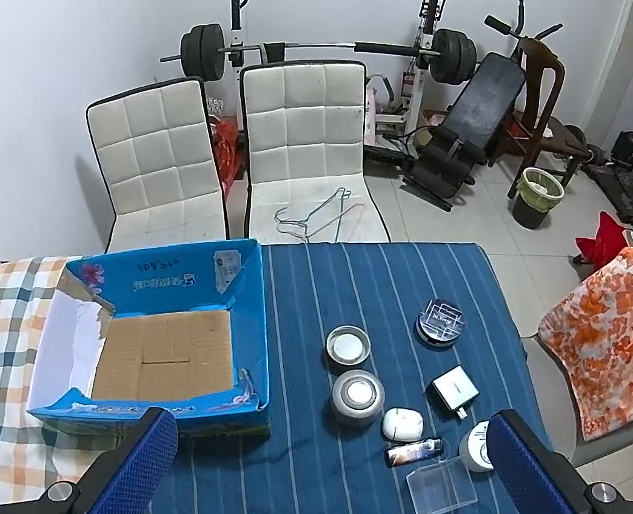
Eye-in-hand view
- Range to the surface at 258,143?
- 121.3 cm
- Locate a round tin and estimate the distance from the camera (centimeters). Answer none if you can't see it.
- 349,346, 53.6 cm
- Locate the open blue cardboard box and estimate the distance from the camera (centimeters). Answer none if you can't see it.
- 252,317, 49.9 cm
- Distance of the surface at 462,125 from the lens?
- 176.7 cm
